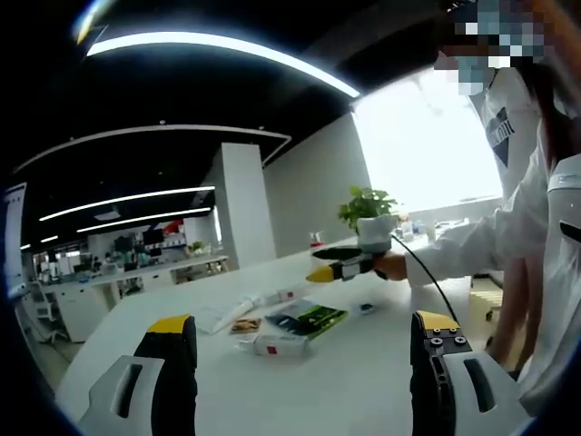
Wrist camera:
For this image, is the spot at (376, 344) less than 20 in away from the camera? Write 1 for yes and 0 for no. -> 1
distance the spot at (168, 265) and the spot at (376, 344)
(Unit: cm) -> approx 280.2 cm
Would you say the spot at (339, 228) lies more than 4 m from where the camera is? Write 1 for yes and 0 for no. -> 0
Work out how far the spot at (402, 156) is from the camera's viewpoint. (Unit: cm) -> I'd estimate 216.3 cm.
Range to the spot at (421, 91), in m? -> The camera is 1.685 m from the spot at (421, 91).
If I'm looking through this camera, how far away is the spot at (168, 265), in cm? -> I'd estimate 222.4 cm.
